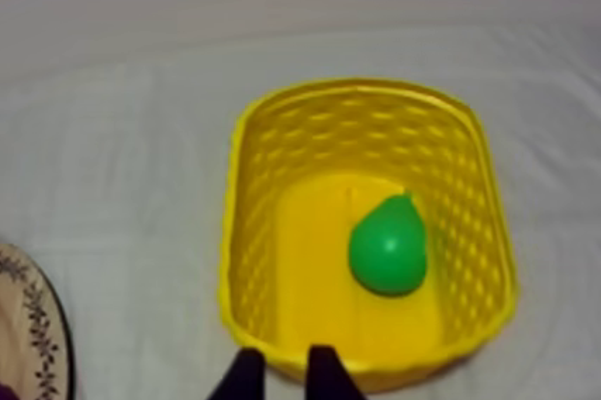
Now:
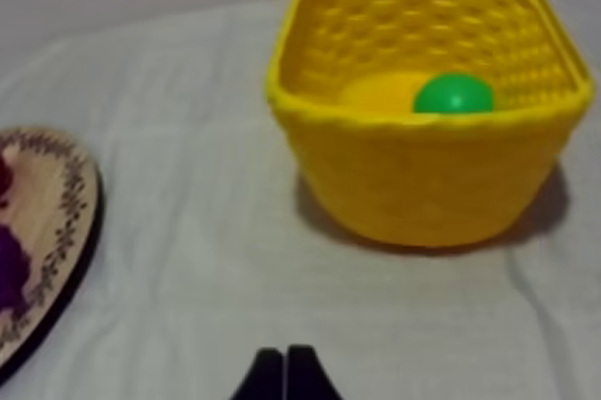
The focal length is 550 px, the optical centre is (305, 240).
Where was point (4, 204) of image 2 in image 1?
out of view
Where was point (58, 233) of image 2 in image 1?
[38, 375]
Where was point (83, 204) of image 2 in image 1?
[54, 346]
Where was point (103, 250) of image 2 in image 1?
[81, 391]
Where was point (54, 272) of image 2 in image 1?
out of view
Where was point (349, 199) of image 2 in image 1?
[296, 375]
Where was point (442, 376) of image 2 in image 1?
out of view
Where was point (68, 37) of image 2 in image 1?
out of view
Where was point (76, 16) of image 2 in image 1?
out of view
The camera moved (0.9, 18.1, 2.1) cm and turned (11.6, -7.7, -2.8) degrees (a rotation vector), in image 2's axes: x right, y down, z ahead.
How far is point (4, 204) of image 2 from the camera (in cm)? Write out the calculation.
Same point in image 1: out of view, so can't triangulate
Depth ≈ 40.6 cm
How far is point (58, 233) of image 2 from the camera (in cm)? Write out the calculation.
Same point in image 1: (38, 375)
Lens distortion: too large to triangulate
Depth ≈ 36.1 cm
